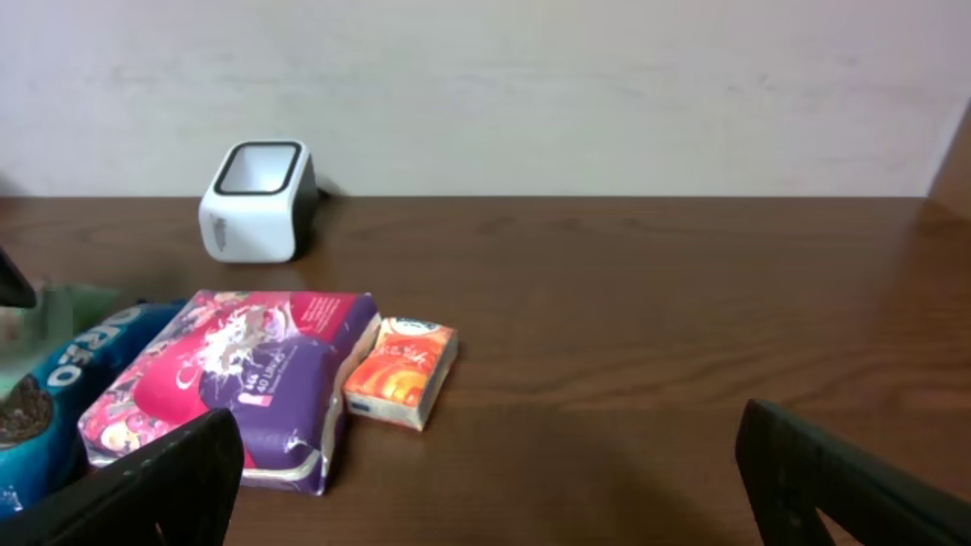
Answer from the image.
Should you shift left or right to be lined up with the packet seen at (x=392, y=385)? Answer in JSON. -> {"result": "left"}
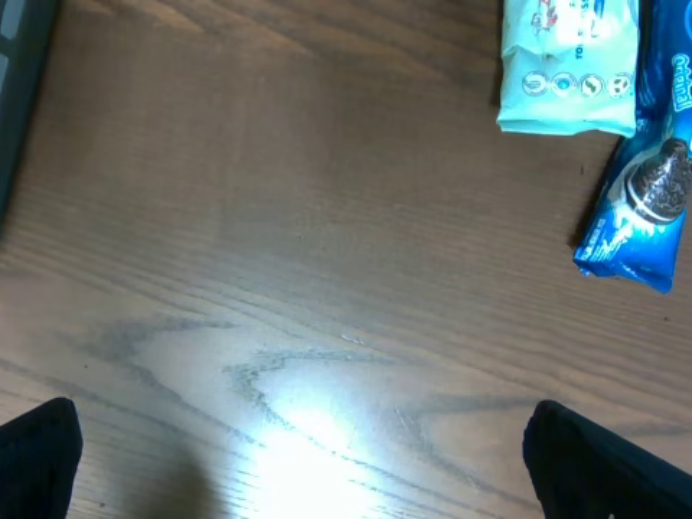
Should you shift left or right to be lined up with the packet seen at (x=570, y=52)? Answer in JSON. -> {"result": "right"}
